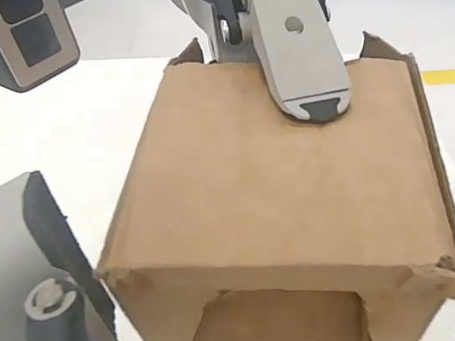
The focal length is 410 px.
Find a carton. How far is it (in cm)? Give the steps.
Position in the image: (273, 250)
Endpoints: (113, 215), (453, 206)
Size in pixels = √((453 − 113)² + (215 − 206)²) = 340 px
Real size ≈ 8.3 cm
Depth = focal length × real size / size in pixels = 410 × 8.3 / 340 = 10.0 cm
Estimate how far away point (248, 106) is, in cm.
12.0
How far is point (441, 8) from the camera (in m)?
2.090
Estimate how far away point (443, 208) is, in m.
0.098
